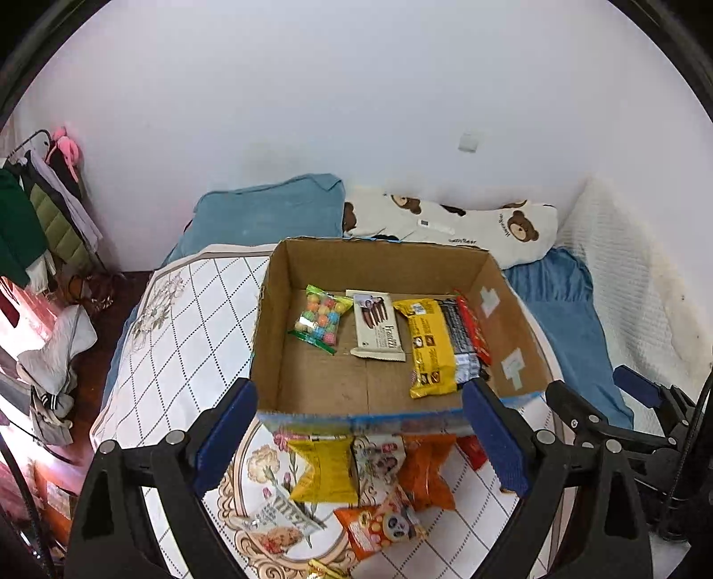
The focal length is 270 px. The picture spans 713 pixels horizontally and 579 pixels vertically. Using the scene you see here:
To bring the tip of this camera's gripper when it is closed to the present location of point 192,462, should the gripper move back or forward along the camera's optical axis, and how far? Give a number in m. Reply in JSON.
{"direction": "back", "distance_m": 0.070}

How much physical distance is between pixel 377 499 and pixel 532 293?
1076mm

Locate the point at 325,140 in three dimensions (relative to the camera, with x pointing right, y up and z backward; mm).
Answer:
(-147, 734, -1097)

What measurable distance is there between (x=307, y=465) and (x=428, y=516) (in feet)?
0.568

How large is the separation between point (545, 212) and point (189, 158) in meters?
1.821

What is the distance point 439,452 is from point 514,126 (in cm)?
131.9

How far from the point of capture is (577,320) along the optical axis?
932mm

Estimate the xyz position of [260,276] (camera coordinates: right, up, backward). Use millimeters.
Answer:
(-175, 44, -471)

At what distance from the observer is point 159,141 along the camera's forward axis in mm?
981

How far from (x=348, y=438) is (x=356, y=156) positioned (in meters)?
1.194

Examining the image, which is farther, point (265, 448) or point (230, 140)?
point (230, 140)

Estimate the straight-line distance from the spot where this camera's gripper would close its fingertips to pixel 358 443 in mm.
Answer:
243

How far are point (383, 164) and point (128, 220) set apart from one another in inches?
66.15

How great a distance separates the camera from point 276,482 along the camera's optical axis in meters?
0.287

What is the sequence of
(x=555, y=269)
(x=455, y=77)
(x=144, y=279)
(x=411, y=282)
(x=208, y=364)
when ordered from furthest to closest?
1. (x=144, y=279)
2. (x=555, y=269)
3. (x=455, y=77)
4. (x=411, y=282)
5. (x=208, y=364)

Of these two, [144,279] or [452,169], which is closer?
[452,169]

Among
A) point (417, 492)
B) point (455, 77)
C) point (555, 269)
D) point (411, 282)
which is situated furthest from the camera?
point (555, 269)

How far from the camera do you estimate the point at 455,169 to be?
45.53 inches

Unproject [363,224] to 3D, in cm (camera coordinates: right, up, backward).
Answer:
(2.6, 35.0, -123.3)

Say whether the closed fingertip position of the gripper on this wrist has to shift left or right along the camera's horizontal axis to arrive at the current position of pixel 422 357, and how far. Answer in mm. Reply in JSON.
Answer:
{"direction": "right", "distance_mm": 105}

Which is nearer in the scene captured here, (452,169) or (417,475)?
(417,475)

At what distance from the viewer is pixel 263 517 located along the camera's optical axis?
253mm

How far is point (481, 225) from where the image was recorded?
1.141 m

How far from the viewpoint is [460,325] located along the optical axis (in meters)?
0.468

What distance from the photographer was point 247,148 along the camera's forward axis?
1.107m

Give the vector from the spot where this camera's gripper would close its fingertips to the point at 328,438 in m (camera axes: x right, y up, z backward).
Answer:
(-0.037, -0.140, -0.186)

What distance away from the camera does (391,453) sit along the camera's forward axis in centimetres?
31.3
